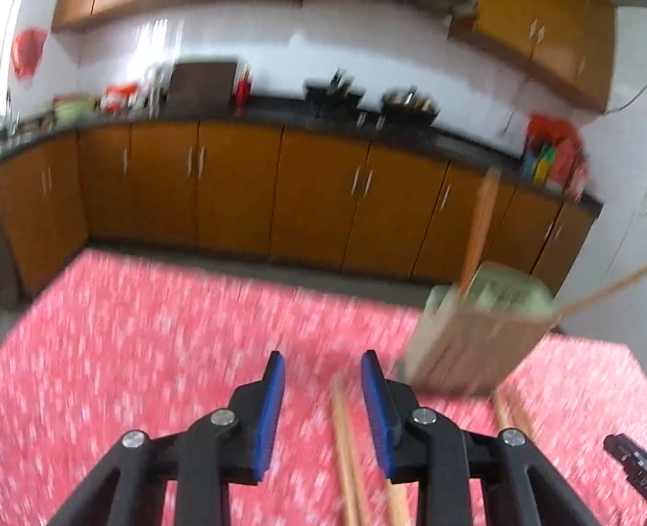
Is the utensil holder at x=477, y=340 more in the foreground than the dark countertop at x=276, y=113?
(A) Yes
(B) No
(A) Yes
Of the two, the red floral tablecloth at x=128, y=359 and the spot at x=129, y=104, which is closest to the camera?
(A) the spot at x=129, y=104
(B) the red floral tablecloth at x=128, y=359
(B) the red floral tablecloth at x=128, y=359
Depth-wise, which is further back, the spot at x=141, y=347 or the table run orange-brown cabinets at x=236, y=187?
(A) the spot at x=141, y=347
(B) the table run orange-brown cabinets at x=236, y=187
(B) the table run orange-brown cabinets at x=236, y=187
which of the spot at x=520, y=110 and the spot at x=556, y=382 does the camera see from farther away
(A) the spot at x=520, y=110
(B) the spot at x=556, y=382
(A) the spot at x=520, y=110
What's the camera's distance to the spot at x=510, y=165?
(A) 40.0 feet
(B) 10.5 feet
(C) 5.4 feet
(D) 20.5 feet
(C) 5.4 feet
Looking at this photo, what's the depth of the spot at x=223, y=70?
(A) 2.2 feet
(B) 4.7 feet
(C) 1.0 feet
(B) 4.7 feet
